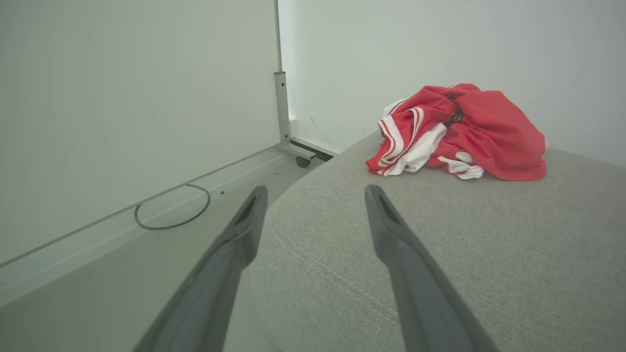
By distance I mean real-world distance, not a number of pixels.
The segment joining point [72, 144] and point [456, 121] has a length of 85.8 centimetres.
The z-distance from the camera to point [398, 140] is 35.6 centimetres.
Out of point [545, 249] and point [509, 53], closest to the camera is point [545, 249].
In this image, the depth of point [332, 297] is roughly 24.8 centimetres.
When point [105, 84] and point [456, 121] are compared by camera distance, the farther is point [105, 84].
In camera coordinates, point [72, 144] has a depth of 56.2 centimetres.
